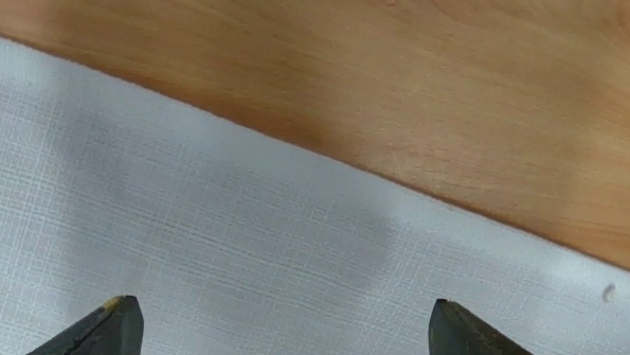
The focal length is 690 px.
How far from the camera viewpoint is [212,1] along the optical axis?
0.152 meters

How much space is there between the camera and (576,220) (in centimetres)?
18.0

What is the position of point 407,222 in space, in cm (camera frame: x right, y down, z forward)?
(2.3, 1.1, 17.1)

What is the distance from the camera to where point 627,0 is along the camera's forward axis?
0.167 m

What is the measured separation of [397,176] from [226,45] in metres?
0.051

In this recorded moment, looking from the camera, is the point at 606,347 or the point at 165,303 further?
the point at 606,347

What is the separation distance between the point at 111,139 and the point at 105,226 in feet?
0.069

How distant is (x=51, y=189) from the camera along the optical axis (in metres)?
0.156

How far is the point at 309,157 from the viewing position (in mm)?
163

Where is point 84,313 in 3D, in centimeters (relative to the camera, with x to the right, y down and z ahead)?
(-5.7, 3.3, 16.5)

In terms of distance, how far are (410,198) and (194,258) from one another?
55 mm

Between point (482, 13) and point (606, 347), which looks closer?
point (482, 13)

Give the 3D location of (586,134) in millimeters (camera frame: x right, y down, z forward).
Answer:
(67, -11, 174)

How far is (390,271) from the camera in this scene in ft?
0.571

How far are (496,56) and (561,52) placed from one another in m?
0.016

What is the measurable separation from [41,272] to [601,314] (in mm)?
147

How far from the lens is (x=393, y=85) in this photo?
16.3 centimetres

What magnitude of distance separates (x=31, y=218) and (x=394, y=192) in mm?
86

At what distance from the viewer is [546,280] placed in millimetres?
182

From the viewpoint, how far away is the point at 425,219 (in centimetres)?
17.2

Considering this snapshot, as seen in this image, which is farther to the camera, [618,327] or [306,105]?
[618,327]
